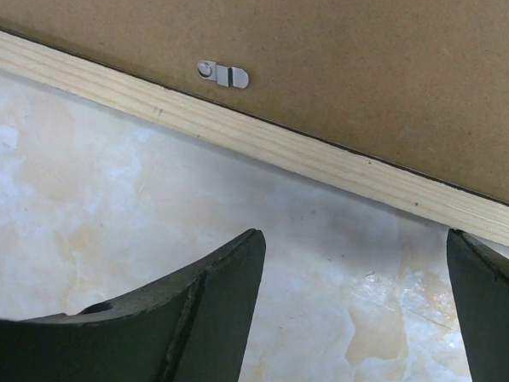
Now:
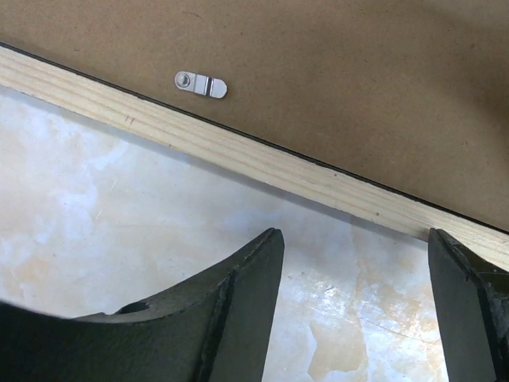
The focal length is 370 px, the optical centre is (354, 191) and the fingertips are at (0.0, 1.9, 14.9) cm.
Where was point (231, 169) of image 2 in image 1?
[259, 159]
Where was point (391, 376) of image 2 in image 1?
[432, 368]
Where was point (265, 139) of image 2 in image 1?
[294, 128]
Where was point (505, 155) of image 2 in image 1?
out of view
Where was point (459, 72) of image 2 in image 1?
out of view
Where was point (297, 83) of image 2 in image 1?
[321, 66]
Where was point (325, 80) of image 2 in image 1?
[352, 62]
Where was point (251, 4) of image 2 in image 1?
out of view
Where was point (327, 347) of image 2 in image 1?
[366, 333]
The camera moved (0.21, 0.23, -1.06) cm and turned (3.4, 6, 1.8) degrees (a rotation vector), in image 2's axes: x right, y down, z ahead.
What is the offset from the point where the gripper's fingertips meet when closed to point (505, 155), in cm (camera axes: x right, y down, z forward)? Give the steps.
In image 1: out of view, so can't triangulate
Depth ≈ 15.6 cm
Right of the camera = (x − centre x) × depth / focal length = (505 − 354) × 15.6 / 370 = 6.4 cm
Down from the camera = (y − centre y) × depth / focal length = (155 − 191) × 15.6 / 370 = -1.5 cm
From the fingertips = (right, down, depth) − fingertips = (6.4, -1.5, 15.6) − (0.0, 1.9, 14.9) = (6.4, -3.4, 0.7) cm
Is that point where the fingertips would close? no
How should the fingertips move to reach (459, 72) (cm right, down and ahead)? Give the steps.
In image 1: out of view, so can't triangulate
Depth ≈ 15.1 cm
Right of the camera = (x − centre x) × depth / focal length = (459 − 354) × 15.1 / 370 = 4.3 cm
Down from the camera = (y − centre y) × depth / focal length = (72 − 191) × 15.1 / 370 = -4.9 cm
From the fingertips = (right, down, depth) − fingertips = (4.3, -4.9, 15.1) − (0.0, 1.9, 14.9) = (4.3, -6.8, 0.2) cm
Is that point where the fingertips would close? no
